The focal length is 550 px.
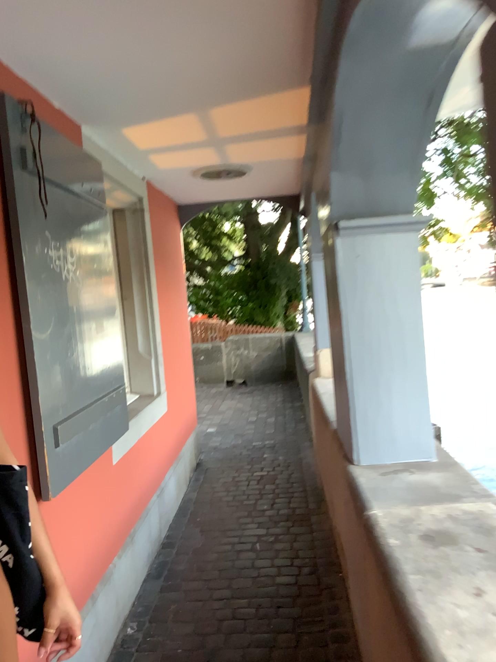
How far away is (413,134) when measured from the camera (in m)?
1.75

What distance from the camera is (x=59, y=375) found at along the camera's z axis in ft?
5.94

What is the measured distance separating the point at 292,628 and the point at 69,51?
230 centimetres

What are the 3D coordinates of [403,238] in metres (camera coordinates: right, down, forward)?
(0.57, -0.32, 2.02)

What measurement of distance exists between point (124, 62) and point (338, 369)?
58.3 inches

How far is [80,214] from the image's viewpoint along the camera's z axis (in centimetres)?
211

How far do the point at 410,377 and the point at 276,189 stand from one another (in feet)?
8.49

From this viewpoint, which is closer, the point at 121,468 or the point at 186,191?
the point at 121,468

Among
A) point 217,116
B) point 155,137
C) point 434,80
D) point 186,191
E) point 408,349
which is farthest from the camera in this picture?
point 186,191

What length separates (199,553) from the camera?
2938mm

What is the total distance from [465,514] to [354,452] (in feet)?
2.12

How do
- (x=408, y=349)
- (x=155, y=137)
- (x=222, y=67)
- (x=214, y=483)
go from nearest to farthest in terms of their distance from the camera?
(x=222, y=67) < (x=408, y=349) < (x=155, y=137) < (x=214, y=483)

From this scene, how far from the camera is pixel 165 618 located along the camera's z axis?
239 cm

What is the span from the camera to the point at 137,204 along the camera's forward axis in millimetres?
3375

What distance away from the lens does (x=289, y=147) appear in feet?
9.97

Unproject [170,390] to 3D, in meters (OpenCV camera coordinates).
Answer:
(-0.54, 0.47, 3.86)

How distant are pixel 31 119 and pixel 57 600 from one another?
137 centimetres

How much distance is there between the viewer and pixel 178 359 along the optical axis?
4.20m

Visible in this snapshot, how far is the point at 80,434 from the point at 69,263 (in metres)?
0.61

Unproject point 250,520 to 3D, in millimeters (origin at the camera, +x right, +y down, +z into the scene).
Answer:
(23, 1182, 3309)

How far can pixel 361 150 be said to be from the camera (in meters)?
1.81

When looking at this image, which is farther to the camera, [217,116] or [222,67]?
[217,116]

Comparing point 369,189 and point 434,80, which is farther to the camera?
point 369,189
